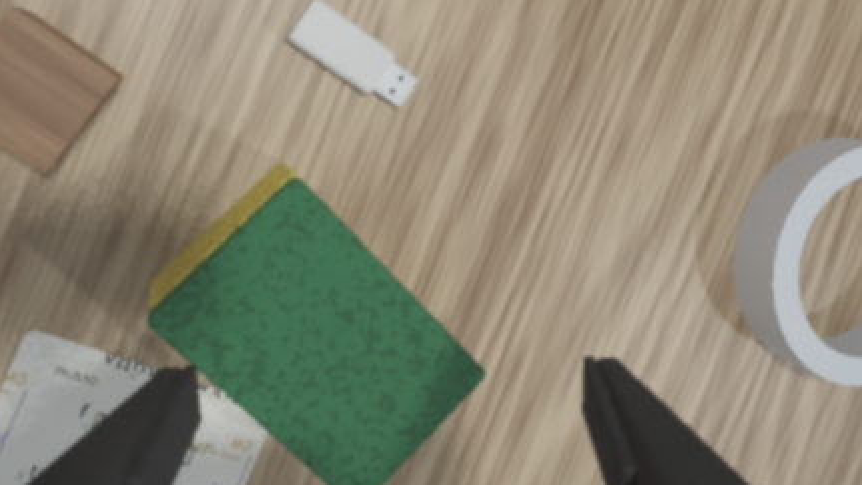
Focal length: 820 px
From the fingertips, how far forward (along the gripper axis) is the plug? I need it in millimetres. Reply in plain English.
The axial distance from the jaws to the plug is 117 mm.
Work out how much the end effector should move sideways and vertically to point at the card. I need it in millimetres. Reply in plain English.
Getting the TCP in line with the card takes 106 mm left and 53 mm down.
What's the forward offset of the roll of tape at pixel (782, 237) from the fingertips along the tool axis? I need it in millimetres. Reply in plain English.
Moving straight along its axis, the tool tip reaches the level of the roll of tape after 140 mm.
